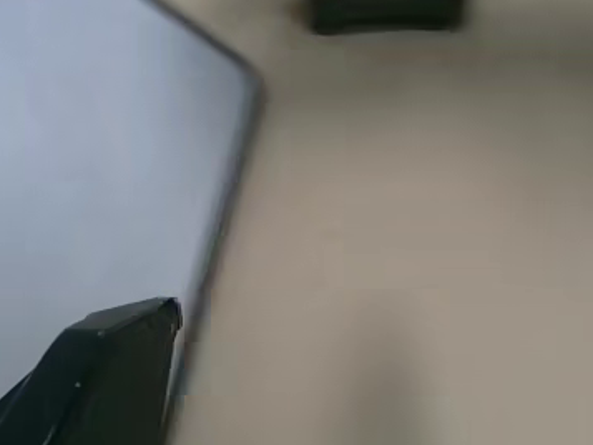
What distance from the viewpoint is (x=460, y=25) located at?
0.961ft

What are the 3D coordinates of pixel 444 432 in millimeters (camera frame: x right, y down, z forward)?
(41, 58, 175)

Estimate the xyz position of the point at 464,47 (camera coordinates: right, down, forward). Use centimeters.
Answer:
(7.3, -7.6, 28.4)

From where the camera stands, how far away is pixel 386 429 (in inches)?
7.03

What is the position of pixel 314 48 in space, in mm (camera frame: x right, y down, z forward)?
(8, -73, 281)

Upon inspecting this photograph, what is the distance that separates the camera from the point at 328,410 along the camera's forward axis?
0.183 meters

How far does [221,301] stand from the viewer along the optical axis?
0.665 feet

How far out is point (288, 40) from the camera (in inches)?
11.18

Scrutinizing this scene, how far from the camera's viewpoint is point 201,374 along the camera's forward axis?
0.621ft

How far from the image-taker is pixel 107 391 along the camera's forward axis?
0.071 meters

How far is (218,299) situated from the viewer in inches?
7.99

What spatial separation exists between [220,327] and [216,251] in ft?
0.099

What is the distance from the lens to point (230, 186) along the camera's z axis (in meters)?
0.240
